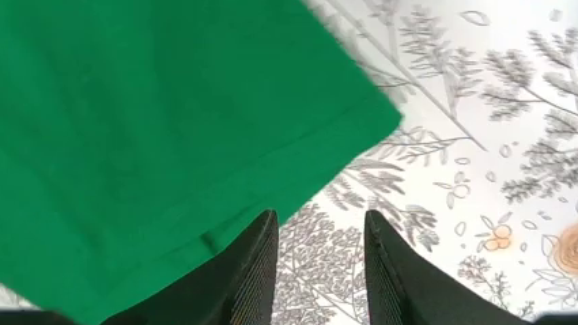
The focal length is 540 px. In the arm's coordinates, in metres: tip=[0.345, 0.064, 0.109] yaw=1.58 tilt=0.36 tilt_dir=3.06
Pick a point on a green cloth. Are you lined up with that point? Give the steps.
Green cloth: pixel (113, 86)
Where the gripper would land: (314, 86)
Offset right in the image ≈ -0.087 m
Offset up in the image ≈ 0.002 m
Image right, in the arm's axes = (cos(yaw), sin(yaw)) = (cos(1.58), sin(1.58)) = (-0.009, 1.000)
Image up, in the arm's axes = (-sin(yaw), cos(yaw)) = (-1.000, -0.009)
Move = offset right * image right + offset up * image up = -0.087 * (-0.009, 1.000) + 0.002 * (-1.000, -0.009) = (-0.001, -0.087) m
Goal = tip + move = (0.345, 0.064) + (-0.001, -0.087) = (0.344, -0.023) m
Length of the move = sqrt((-0.001)^2 + (-0.087)^2) = 0.087 m
Lined up (within 0.02 m)? 0.087 >= 0.02, so no
